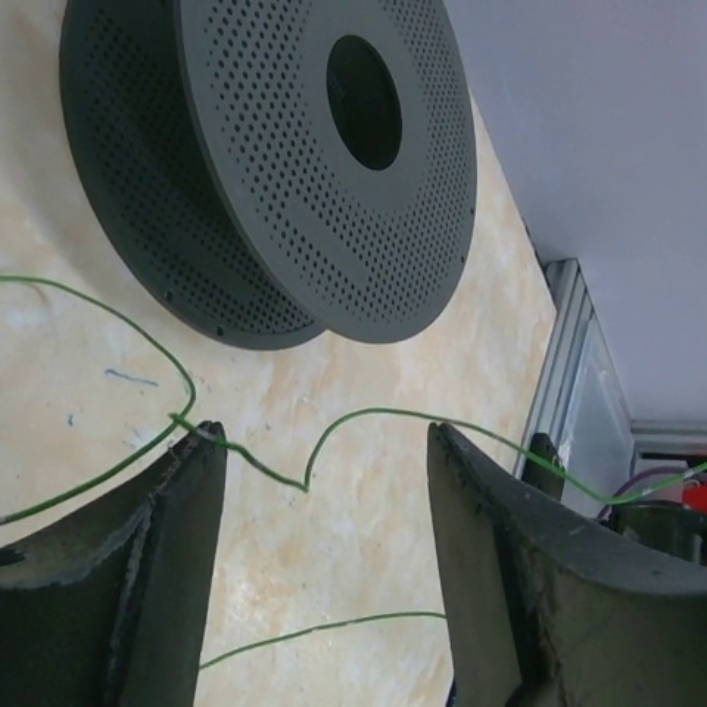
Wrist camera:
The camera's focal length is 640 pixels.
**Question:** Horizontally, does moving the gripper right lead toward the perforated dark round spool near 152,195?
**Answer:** No

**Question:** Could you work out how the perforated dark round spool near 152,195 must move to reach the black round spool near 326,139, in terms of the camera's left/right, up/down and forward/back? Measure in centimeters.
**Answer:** 6.9 centimetres right; 1.7 centimetres up; 1.7 centimetres back

